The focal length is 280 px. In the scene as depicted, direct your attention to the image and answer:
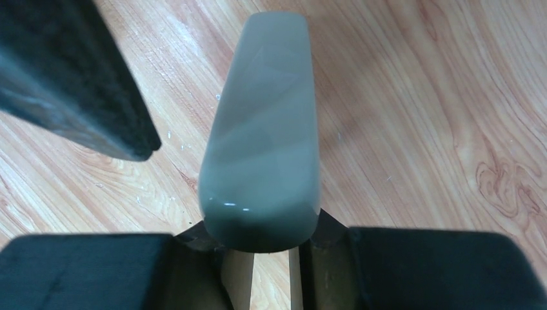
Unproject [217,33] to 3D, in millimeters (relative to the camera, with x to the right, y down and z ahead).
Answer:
(-29, -65, 149)

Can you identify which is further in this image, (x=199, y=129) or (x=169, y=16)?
(x=199, y=129)

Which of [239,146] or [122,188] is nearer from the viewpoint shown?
[239,146]

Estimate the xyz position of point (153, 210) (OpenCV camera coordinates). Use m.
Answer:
(-0.081, 0.040, 0.191)

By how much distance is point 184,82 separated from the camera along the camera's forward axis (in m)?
0.159

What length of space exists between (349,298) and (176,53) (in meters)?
0.153

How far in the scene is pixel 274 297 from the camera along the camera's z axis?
0.212m

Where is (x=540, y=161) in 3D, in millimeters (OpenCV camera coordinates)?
(159, 5, 162)

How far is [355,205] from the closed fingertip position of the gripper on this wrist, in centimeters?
7.0

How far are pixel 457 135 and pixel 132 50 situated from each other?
192mm

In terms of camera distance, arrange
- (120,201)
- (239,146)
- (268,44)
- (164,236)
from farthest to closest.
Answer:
(120,201) → (268,44) → (239,146) → (164,236)

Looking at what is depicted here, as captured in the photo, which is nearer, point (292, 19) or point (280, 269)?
point (292, 19)

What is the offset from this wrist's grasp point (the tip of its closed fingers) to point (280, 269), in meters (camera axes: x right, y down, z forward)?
(0.013, 0.067, 0.053)

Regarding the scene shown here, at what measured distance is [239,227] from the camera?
0.205ft

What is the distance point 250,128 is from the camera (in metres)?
0.072

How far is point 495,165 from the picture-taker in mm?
164

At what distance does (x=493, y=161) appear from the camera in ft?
0.536

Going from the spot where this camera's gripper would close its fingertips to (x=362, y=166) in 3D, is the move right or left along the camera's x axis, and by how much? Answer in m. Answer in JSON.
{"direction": "right", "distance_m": 0.062}

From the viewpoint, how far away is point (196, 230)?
0.266 feet

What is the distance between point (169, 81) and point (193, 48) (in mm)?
24

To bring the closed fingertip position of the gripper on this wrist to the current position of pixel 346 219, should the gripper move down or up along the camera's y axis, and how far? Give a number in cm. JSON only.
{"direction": "down", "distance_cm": 2.6}

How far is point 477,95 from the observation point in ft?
0.497

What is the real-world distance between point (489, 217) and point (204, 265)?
0.659 feet

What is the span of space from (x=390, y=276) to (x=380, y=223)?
16.7 cm

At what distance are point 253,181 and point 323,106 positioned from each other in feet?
0.354

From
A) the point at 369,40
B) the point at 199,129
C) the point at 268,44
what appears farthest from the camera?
the point at 199,129

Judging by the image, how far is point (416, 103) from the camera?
0.155m
